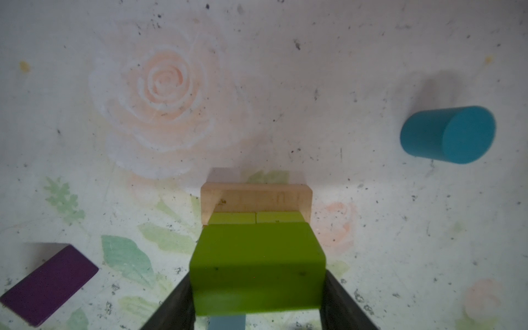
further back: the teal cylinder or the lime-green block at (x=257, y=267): the teal cylinder
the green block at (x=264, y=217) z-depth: 116 mm
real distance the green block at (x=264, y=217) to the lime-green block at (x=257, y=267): 38 mm
